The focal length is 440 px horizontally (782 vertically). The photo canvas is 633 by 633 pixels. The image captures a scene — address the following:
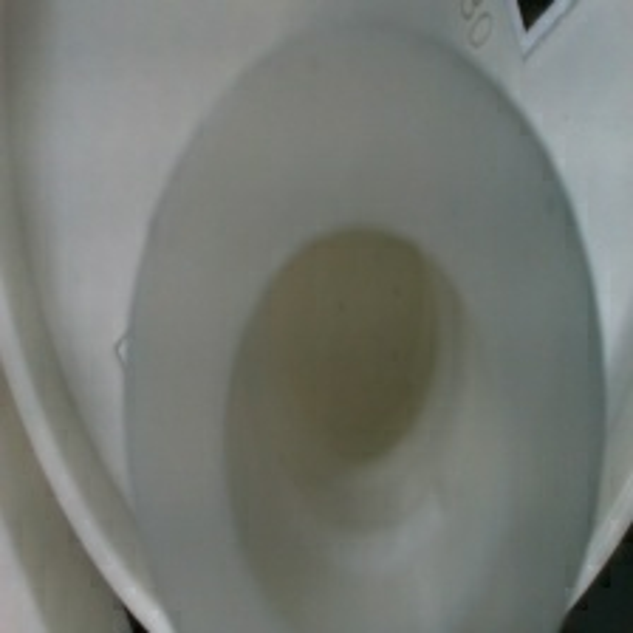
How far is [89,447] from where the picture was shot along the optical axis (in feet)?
0.318
